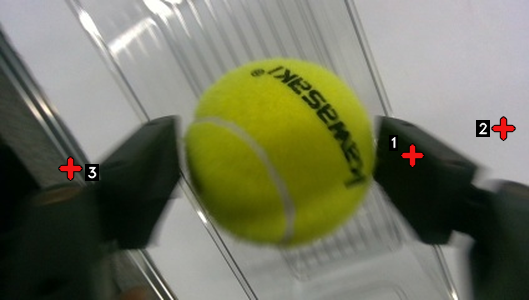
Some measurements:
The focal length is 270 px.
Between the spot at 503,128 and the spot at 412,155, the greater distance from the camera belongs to the spot at 503,128.
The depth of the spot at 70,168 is 20.9cm.
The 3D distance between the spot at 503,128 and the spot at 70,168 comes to 31.6cm.
